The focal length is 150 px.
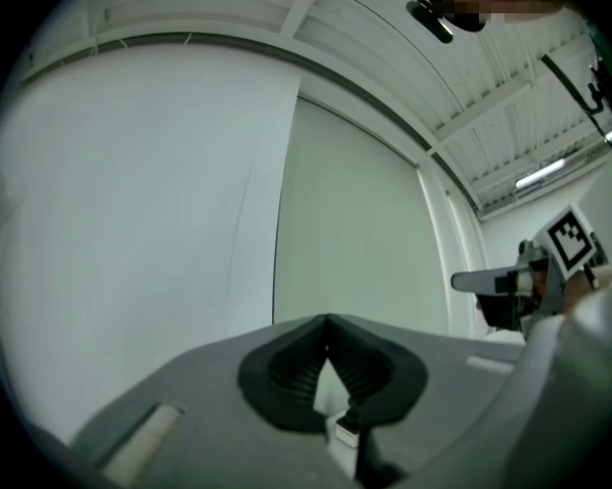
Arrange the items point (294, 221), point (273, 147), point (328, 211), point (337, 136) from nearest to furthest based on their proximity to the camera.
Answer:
point (273, 147) < point (294, 221) < point (328, 211) < point (337, 136)

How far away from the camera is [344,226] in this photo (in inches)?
28.27

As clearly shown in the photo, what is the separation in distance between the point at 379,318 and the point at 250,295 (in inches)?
24.55

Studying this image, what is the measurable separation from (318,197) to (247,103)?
0.522 meters

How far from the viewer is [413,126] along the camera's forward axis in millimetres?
1202

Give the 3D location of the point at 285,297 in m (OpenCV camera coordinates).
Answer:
(-0.071, 0.176, 0.502)

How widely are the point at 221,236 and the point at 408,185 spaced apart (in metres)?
1.654

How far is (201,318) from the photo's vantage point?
0.277 metres

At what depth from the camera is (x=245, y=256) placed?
13.85 inches

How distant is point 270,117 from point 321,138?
466 mm

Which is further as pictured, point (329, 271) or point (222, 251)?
point (329, 271)

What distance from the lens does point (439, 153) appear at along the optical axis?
57.31 inches

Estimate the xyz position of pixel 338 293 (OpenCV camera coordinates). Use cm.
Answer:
(12.8, 19.7, 59.7)

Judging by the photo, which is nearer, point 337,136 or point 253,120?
point 253,120

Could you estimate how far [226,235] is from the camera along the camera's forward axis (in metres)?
0.346

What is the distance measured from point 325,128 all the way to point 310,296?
1.094m

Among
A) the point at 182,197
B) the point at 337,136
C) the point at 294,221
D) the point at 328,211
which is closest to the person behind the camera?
the point at 182,197

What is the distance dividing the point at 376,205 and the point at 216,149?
881 millimetres

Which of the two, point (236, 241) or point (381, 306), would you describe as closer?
point (236, 241)

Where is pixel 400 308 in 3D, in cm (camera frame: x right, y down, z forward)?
(52.9, 36.7, 74.8)

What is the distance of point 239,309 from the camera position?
1.036 feet

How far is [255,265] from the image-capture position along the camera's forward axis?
35.6 centimetres

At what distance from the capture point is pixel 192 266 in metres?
0.298
